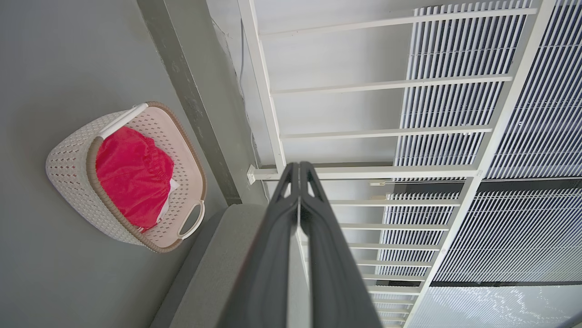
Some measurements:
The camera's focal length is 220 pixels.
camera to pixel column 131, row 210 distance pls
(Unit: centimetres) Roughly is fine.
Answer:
The depth is 44 cm.
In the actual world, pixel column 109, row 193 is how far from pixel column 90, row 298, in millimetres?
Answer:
I get 216 mm.
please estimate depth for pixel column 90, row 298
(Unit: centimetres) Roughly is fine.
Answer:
41 cm, roughly.
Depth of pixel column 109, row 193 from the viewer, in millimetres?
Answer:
Depth: 414 mm.
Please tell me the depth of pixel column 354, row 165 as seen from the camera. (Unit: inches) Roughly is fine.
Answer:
Roughly 44 in.
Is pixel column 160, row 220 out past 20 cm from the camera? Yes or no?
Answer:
Yes
